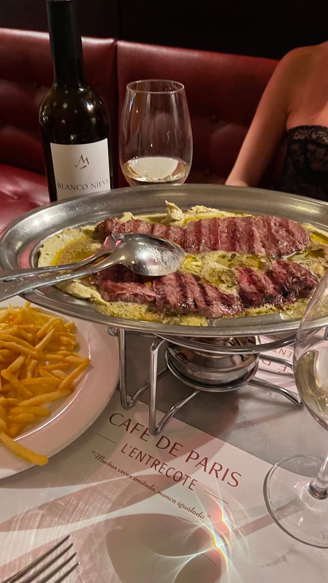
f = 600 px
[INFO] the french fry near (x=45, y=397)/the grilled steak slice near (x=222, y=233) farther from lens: The grilled steak slice.
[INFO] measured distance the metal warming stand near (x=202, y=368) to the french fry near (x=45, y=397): 16 cm.
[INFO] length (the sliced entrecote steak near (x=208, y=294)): 21 cm.
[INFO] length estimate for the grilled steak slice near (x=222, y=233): 24 cm.
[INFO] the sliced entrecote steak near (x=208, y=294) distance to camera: 57 cm.
